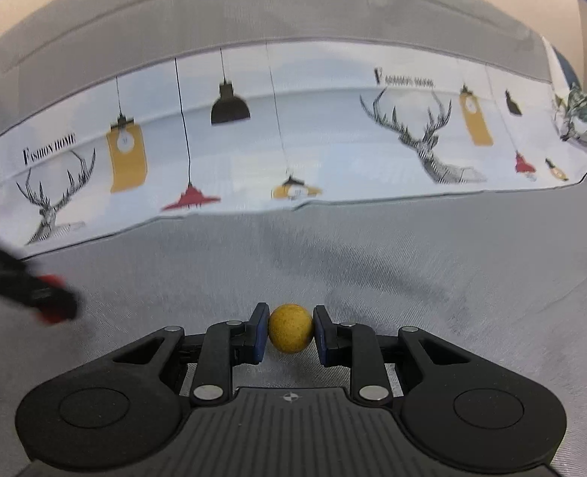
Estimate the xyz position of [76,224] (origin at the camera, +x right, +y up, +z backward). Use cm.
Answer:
(-29.5, 2.1, -29.9)

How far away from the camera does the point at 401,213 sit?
0.925ft

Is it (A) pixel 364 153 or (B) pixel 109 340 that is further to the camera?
(A) pixel 364 153

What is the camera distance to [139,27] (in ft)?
0.942

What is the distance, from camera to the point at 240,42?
13.03 inches

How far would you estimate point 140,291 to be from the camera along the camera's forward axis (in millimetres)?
199

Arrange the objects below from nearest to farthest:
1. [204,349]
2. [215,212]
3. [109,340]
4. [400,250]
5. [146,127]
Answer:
[204,349]
[109,340]
[400,250]
[215,212]
[146,127]

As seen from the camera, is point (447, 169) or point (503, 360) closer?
point (503, 360)

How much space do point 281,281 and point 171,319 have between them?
0.275 feet

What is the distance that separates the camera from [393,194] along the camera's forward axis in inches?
12.64

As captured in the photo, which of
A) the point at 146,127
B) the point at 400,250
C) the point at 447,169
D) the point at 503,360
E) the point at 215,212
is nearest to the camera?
the point at 503,360

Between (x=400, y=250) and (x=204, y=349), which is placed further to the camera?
(x=400, y=250)

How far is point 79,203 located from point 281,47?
38.0 centimetres

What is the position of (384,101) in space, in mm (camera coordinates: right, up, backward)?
(144, 217, -390)

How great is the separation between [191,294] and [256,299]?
50 mm

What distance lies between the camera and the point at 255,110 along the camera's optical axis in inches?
14.44

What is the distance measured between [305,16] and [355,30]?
3.31 inches

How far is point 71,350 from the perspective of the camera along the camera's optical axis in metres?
0.145

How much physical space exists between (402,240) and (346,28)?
35.5 cm

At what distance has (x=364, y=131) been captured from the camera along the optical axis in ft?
1.297

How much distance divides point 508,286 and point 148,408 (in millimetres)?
245

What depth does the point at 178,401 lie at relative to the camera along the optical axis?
0.167 feet

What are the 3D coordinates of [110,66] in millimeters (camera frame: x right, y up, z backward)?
(-276, 264, -299)
